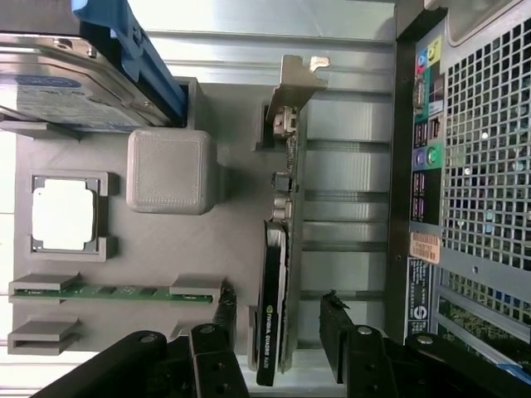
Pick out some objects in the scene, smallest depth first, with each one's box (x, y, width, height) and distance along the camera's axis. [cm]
gray plastic box: [126, 129, 93, 86], 10.9 cm
hard drive: [0, 0, 188, 133], 11.5 cm
hard drive: [256, 221, 31, 165], 17.8 cm
green RAM stick: [14, 283, 199, 20], 23.0 cm

